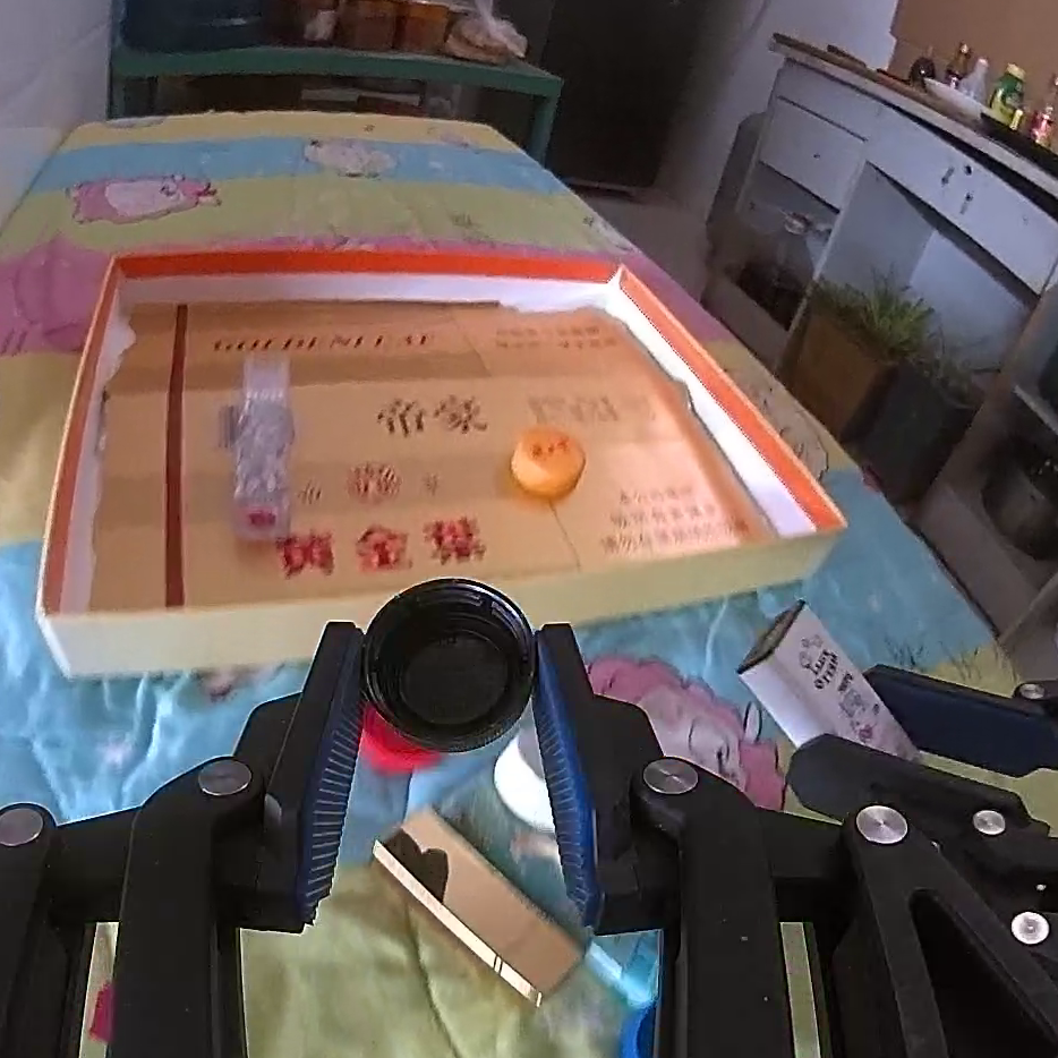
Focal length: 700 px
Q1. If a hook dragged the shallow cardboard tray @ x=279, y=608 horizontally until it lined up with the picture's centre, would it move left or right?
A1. Right.

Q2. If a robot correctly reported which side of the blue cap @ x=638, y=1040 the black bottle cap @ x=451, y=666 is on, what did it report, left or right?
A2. Left.

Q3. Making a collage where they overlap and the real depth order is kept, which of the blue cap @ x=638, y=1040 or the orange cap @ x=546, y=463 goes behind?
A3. The orange cap.

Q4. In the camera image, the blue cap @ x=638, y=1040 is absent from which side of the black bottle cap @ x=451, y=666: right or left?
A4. Left.

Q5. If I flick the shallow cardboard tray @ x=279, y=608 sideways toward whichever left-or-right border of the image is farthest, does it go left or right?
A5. Right.

